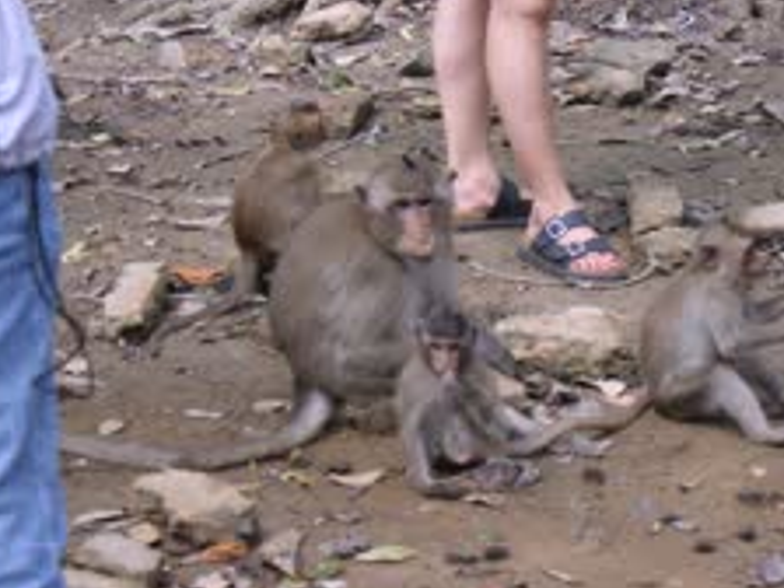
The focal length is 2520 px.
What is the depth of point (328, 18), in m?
9.047
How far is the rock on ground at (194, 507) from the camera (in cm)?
495.3
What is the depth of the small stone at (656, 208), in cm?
686.3
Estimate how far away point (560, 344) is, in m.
5.902
